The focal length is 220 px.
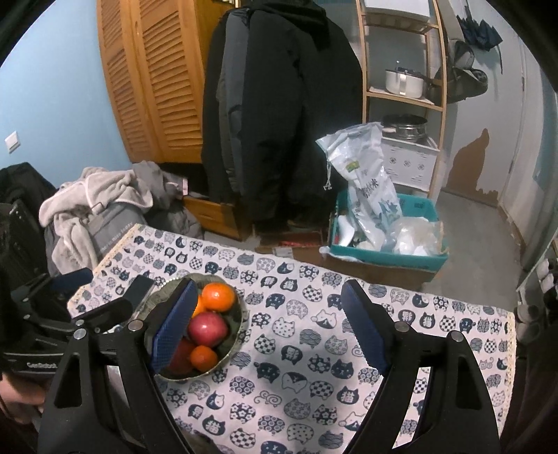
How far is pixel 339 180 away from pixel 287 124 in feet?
0.711

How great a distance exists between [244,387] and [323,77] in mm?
742

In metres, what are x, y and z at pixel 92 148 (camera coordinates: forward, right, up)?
(0.849, -0.995, 0.434)

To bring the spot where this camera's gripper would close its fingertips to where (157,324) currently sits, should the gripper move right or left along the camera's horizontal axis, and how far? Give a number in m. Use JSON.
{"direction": "left", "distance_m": 0.049}

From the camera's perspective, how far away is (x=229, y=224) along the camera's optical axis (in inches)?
40.24

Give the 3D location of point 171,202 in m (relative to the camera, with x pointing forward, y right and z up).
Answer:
(0.979, -0.481, 0.118)

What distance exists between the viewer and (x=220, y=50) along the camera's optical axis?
0.501 m

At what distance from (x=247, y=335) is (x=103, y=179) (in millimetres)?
714

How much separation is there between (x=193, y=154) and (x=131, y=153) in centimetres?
56.4

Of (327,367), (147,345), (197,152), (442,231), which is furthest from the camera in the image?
(197,152)

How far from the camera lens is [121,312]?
0.124 metres

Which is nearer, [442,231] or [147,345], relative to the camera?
[147,345]

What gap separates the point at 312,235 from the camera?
2.899ft

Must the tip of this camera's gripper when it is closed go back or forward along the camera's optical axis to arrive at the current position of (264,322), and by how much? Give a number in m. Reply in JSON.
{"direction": "forward", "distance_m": 0.243}

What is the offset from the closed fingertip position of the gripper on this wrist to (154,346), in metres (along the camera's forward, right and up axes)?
(-0.063, -0.046, -0.011)

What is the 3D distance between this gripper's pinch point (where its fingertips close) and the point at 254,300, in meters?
0.321

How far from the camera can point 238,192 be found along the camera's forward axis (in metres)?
0.744

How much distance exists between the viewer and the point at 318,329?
1.185 ft

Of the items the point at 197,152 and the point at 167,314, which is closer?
the point at 167,314

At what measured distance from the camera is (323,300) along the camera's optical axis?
1.324ft

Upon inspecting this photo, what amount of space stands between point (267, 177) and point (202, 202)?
50.8cm

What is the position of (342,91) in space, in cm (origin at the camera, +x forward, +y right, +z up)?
(56.5, 23.2, 43.1)

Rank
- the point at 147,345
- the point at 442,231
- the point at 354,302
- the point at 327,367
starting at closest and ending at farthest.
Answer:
the point at 147,345 → the point at 354,302 → the point at 327,367 → the point at 442,231

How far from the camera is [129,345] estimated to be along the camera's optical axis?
0.061 metres

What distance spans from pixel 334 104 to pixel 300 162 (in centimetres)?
21.3

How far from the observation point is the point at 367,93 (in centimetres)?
56.0

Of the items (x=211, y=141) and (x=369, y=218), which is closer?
(x=369, y=218)
